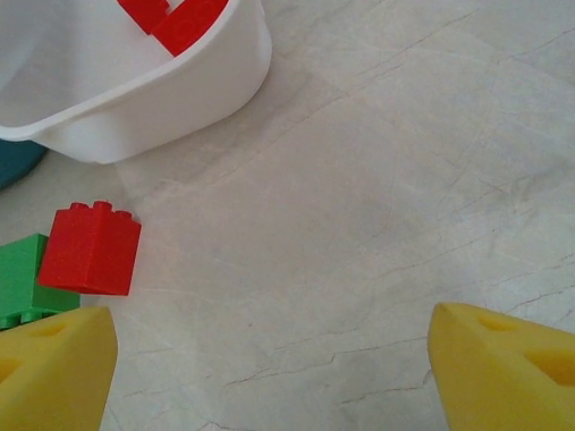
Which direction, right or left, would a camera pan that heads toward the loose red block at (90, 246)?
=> left
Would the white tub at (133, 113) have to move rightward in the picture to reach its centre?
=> yes
